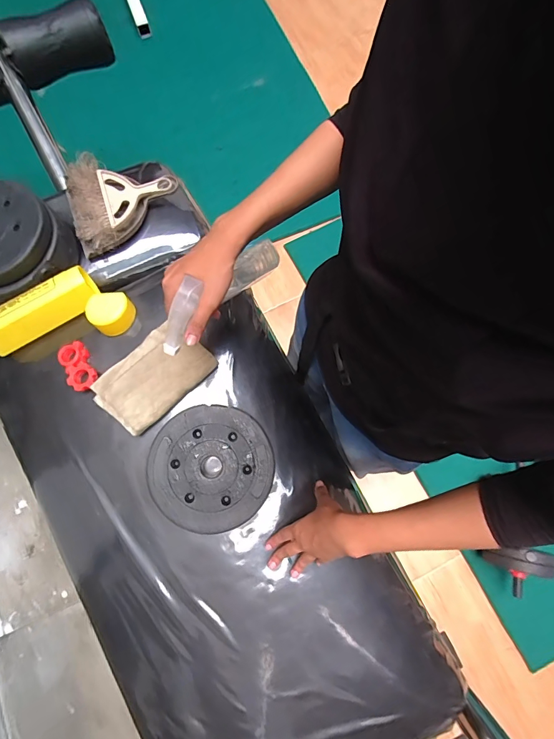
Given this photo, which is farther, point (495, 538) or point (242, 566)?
point (242, 566)

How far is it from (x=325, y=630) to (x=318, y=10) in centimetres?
199.0

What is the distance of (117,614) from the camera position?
52.8 centimetres

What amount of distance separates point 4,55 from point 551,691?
2.103 meters

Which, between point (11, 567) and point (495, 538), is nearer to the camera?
point (495, 538)

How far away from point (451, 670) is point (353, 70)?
184.5cm

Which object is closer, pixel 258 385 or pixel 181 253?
pixel 258 385

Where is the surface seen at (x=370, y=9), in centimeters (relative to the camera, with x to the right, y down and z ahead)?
(34.9, -133.9, 138.0)

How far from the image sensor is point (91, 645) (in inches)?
41.87

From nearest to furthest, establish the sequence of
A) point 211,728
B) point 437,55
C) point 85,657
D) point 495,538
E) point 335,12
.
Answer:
point 437,55 → point 495,538 → point 211,728 → point 85,657 → point 335,12

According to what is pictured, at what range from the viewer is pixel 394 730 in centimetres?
52.7

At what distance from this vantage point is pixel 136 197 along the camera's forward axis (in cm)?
64.8

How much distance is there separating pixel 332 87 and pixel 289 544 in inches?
66.81

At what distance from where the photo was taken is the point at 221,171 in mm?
1752

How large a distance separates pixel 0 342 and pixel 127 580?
0.404 meters

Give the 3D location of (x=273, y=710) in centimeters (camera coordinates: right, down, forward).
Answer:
(-0.5, 46.6, 50.8)

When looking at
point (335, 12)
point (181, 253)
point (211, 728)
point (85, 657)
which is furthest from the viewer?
point (335, 12)

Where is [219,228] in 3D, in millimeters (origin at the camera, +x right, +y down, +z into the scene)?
(-61, -150, 395)

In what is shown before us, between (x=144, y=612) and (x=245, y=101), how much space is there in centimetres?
180.9

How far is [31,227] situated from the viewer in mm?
557

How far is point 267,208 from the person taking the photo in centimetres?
39.3

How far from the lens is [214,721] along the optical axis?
1.643 ft

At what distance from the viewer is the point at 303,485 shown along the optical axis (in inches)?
22.24
